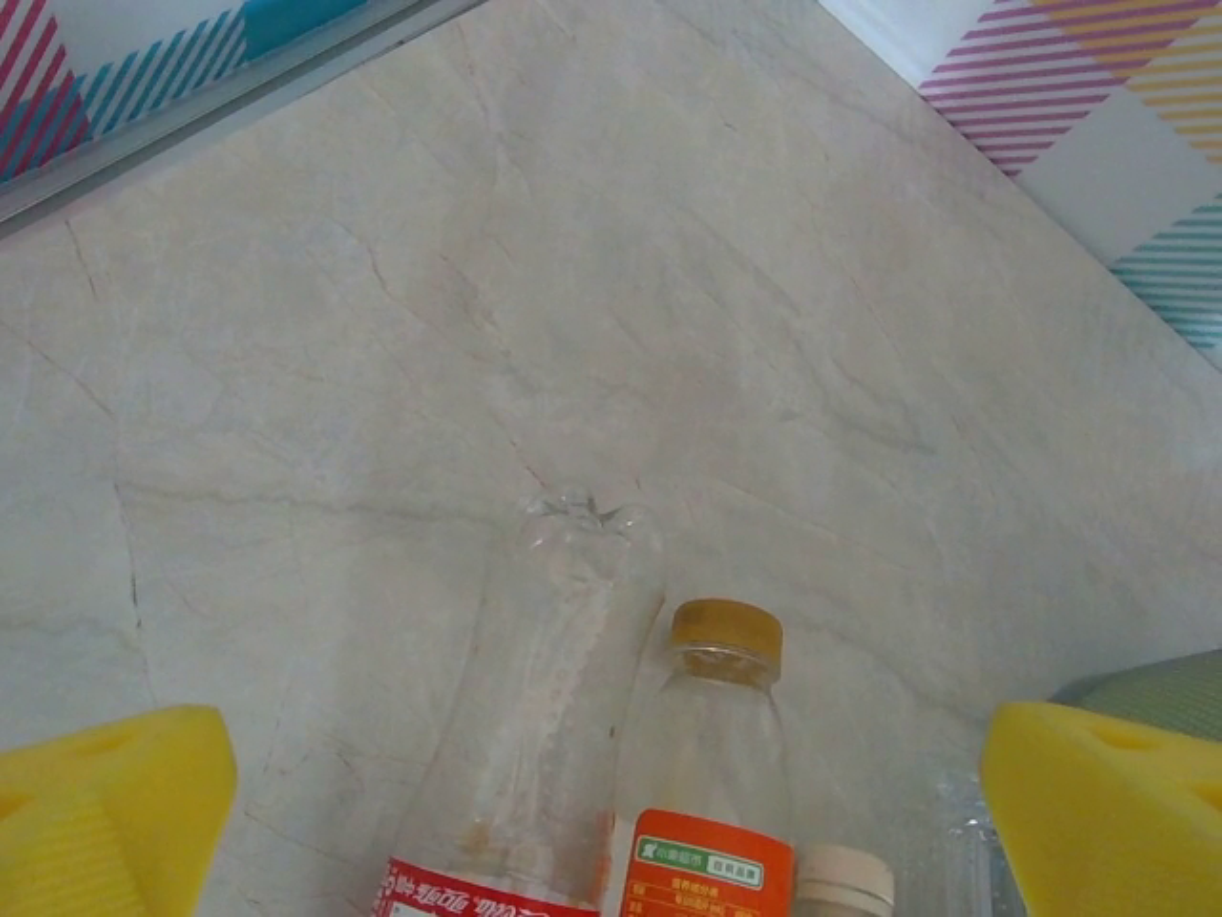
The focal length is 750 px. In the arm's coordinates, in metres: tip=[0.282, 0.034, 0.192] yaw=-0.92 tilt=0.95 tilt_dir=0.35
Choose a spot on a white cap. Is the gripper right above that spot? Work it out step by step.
White cap: pixel (842, 879)
Spot straight below the gripper: (411, 784)
Gap right in the image: about 0.148 m
Gap up in the image: about -0.030 m
Image right, in the arm's axes = (cos(yaw), sin(yaw)) = (cos(-0.92), sin(-0.92)) = (0.606, -0.796)
Image up, in the arm's axes = (-sin(yaw), cos(yaw)) = (0.796, 0.606)
Move = gap right * image right + gap up * image up = 0.148 * (0.606, -0.796) + (-0.030) * (0.796, 0.606) = (0.066, -0.136) m
Target = tip + move = (0.282, 0.034) + (0.066, -0.136) = (0.348, -0.102) m
Length of the move = sqrt(0.066^2 + (-0.136)^2) = 0.151 m
Lined up (within 0.02 m)? 0.151 >= 0.02, so no
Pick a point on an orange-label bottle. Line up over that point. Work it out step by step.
Orange-label bottle: pixel (711, 784)
Spot straight below the gripper: (411, 784)
Gap right in the image: about 0.088 m
Gap up in the image: about 0.000 m
Image right, in the arm's axes = (cos(yaw), sin(yaw)) = (cos(-0.92), sin(-0.92)) = (0.606, -0.796)
Image up, in the arm's axes = (-sin(yaw), cos(yaw)) = (0.796, 0.606)
Move = gap right * image right + gap up * image up = 0.088 * (0.606, -0.796) + 0.000 * (0.796, 0.606) = (0.053, -0.070) m
Target = tip + move = (0.282, 0.034) + (0.053, -0.070) = (0.335, -0.036) m
Length of the move = sqrt(0.053^2 + (-0.070)^2) = 0.088 m
Already lined up (within 0.02 m)? 0.088 >= 0.02, so no
